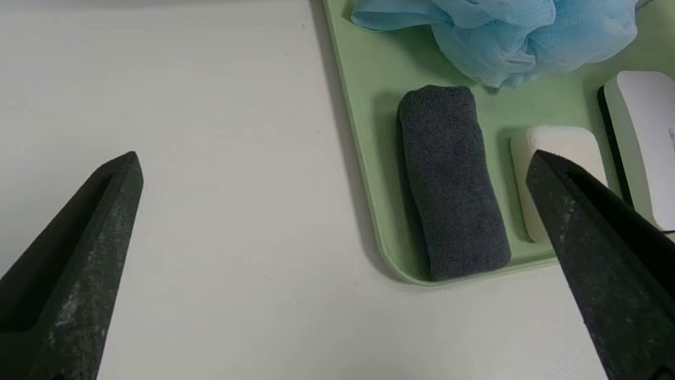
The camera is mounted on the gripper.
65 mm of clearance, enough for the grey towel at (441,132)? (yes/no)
yes

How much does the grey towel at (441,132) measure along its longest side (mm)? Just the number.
126

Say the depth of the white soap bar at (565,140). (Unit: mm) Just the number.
374

